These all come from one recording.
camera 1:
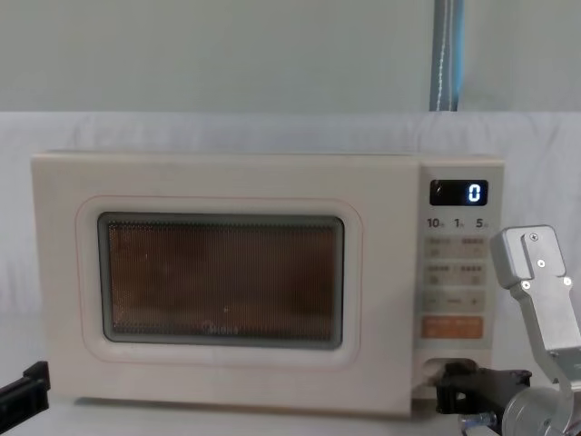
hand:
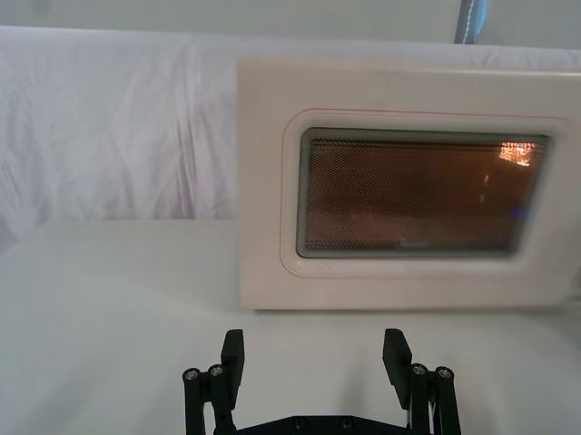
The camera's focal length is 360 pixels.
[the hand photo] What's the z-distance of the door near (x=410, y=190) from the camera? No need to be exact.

0.34 m

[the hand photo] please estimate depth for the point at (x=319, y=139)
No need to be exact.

0.31 m

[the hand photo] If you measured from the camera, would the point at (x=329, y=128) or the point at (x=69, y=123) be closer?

the point at (x=329, y=128)

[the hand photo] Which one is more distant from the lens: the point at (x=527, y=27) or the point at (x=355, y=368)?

the point at (x=527, y=27)

